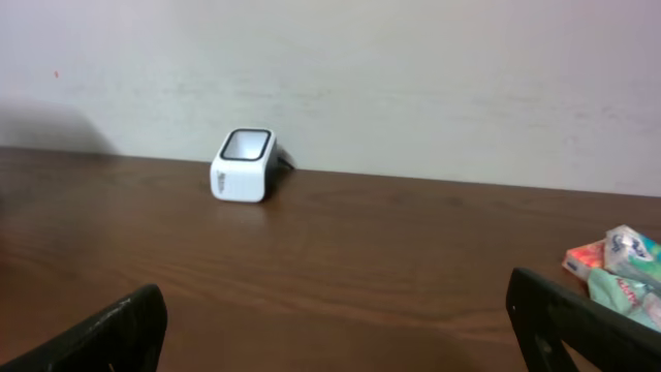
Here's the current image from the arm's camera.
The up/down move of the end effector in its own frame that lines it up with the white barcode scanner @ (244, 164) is 0.112 m down.
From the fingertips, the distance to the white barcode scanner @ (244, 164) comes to 0.437 m.
